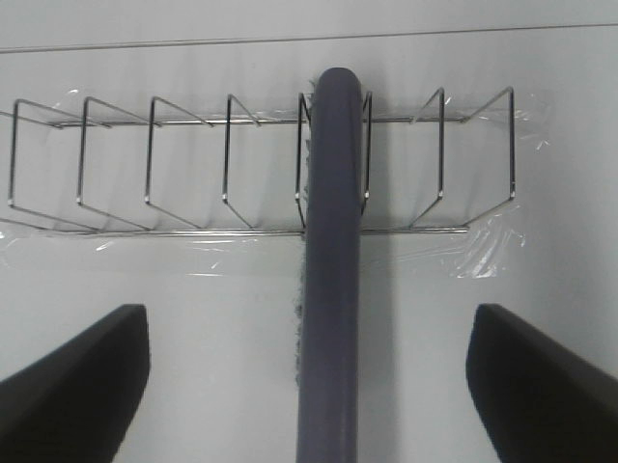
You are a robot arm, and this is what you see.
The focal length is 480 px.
[request] What is the distance between the point at x=547, y=200 and the point at x=463, y=117, measured point to point?
(a) 5.1 cm
(b) 8.2 cm
(c) 21.2 cm
(d) 13.2 cm
[reply] (b) 8.2 cm
[request] Give an estimate of the distance between the point at x=252, y=82 and the point at x=157, y=344.
(a) 20.1 cm
(b) 9.7 cm
[reply] (a) 20.1 cm
[request] Quick one: depth of the point at x=252, y=82?
(a) 35.5 cm
(b) 78.0 cm
(c) 171.0 cm
(d) 375.1 cm
[reply] (a) 35.5 cm
[request] What distance separates the point at x=285, y=150 from the point at x=585, y=258?
(a) 22.2 cm
(b) 15.3 cm
[reply] (a) 22.2 cm
[request] Is the point at x=222, y=401 in excess of 50 cm from the lens?
(a) Yes
(b) No
[reply] (b) No
[request] In this image, is the point at x=285, y=150 over 20 cm away from the camera?
(a) Yes
(b) No
[reply] (a) Yes
[request] What is the depth value of the point at x=547, y=200?
(a) 115.2 cm
(b) 212.0 cm
(c) 62.6 cm
(d) 34.1 cm
[reply] (d) 34.1 cm
